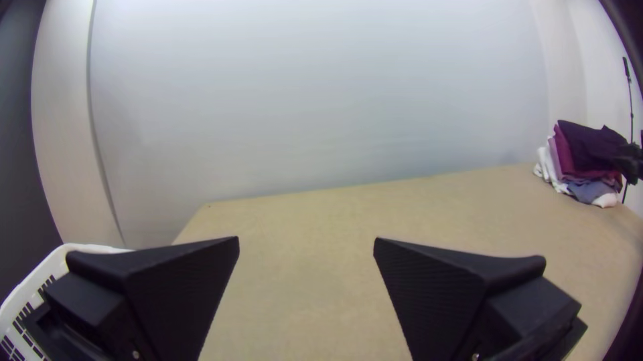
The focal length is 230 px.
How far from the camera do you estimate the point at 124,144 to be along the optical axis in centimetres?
51.6

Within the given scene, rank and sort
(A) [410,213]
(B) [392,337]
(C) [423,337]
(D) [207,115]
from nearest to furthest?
(C) [423,337], (B) [392,337], (A) [410,213], (D) [207,115]

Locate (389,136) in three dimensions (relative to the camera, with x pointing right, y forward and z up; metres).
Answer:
(0.223, 0.577, 0.128)

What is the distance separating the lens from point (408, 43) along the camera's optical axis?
1.618 ft

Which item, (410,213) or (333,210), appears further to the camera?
(333,210)

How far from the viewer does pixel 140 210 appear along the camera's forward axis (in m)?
0.585

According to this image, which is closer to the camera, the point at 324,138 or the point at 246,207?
the point at 246,207

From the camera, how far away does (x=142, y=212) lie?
23.11 inches

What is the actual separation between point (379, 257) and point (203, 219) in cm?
38.9

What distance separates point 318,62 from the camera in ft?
1.646

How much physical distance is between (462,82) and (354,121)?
0.388 m

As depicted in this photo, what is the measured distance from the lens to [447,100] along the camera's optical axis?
552 millimetres

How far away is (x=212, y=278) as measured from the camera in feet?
0.257

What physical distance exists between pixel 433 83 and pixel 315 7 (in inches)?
14.99

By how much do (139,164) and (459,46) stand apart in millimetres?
1019

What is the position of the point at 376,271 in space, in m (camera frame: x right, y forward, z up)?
(0.083, 0.246, -0.100)

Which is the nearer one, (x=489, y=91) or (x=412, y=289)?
(x=412, y=289)

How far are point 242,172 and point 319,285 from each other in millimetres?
406

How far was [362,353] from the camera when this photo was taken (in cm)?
15.3

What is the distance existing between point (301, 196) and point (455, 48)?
638 mm

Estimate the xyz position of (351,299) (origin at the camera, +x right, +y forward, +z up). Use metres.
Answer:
(0.047, 0.215, -0.118)

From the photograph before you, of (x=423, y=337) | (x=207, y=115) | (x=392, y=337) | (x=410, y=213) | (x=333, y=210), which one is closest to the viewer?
(x=423, y=337)

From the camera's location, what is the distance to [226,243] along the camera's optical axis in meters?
0.090
